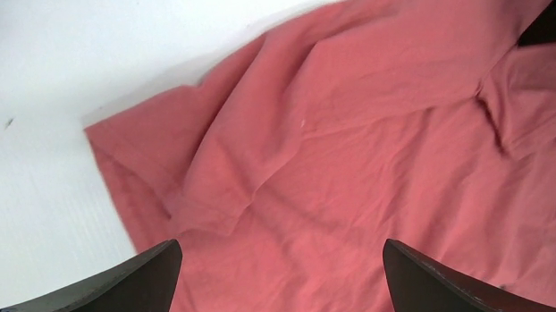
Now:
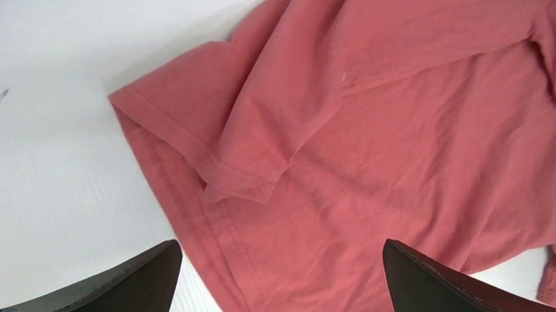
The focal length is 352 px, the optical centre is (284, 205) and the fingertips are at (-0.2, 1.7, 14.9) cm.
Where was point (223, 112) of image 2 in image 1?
[189, 150]
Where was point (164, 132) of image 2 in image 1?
[135, 165]
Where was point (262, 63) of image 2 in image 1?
[228, 107]
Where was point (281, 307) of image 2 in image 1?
out of view
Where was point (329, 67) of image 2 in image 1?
[289, 114]
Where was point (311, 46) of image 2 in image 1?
[274, 94]
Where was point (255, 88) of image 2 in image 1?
[220, 129]
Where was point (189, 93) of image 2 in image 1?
[160, 130]
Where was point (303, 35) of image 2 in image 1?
[268, 84]
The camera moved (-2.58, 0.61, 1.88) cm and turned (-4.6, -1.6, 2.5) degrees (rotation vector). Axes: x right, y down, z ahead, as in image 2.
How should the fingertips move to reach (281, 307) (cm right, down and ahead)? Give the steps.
Match in image 1: out of view, so can't triangulate
Estimated depth ~ 34.9 cm
Right of the camera = (x - centre x) * depth / focal length = (281 - 284) * 34.9 / 352 = -0.3 cm
Down from the camera = (y - centre y) * depth / focal length = (307 - 205) * 34.9 / 352 = 10.1 cm
Offset = (right, down, depth) - fingertips = (-0.3, 10.1, 34.9) - (-0.2, 1.7, 14.9) = (-0.1, 8.4, 20.0) cm
If I closed now, would that point be between the fingertips? no
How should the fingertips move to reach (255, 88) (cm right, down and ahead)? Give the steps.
Match in image 1: (220, 129)
Lens distortion: small
Without the rotation = (220, 129) rotated by (4.6, 1.6, -2.5) degrees = (225, 102)
Parallax in x = 225 - 255 = -30 px
Pixels from centre = 225 - 284 = -59 px
Depth = (focal length * move right - pixels from centre * move ahead) / parallax = (352 * (-2.58) - (-59) * 1.88) / (-30) = (-908.16 - (-110.92)) / (-30) = -797.24 / (-30) = 26.6 cm
Right of the camera = (x - centre x) * depth / focal length = (255 - 284) * 26.6 / 352 = -2.2 cm
Down from the camera = (y - centre y) * depth / focal length = (88 - 205) * 26.6 / 352 = -8.8 cm
Offset = (right, down, depth) - fingertips = (-2.2, -8.8, 26.6) - (-0.2, 1.7, 14.9) = (-2.0, -10.5, 11.7) cm
If I closed now, would that point be between the fingertips? no
